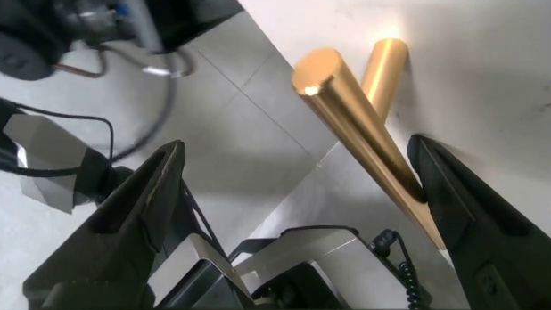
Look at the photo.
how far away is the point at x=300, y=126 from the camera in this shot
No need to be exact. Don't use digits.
Eight hundred five millimetres.
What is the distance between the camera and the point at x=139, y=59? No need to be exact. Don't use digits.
Five hundred forty-eight millimetres.
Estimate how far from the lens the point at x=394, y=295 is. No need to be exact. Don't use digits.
Five hundred eighty-four millimetres.
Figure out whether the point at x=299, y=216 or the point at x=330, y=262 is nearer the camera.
The point at x=330, y=262.
